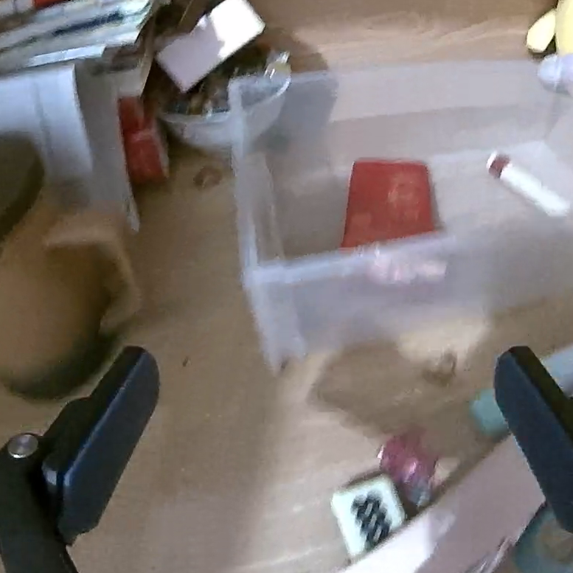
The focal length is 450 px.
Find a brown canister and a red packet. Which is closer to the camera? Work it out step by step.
Brown canister: pixel (14, 272), depth ≈ 15.0 cm
Red packet: pixel (391, 202), depth ≈ 28.9 cm
Comparison: 15.0 < 28.9
Answer: brown canister
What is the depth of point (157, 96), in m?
0.303
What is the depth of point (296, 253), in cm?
27.7
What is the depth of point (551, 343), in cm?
22.3
